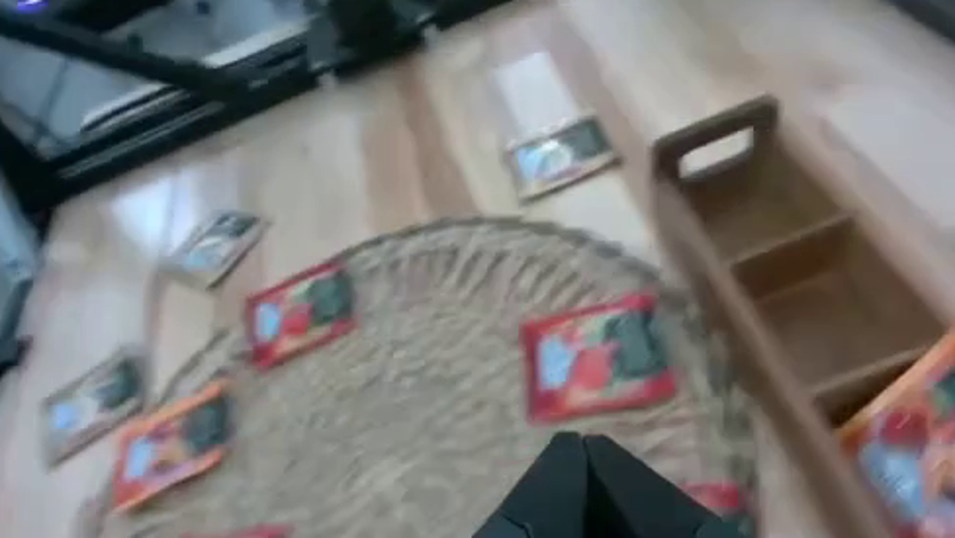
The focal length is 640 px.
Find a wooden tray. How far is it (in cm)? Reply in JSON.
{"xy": [828, 323], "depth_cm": 30.8}
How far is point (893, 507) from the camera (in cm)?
22.3
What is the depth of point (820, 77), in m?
0.421
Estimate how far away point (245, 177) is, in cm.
56.2
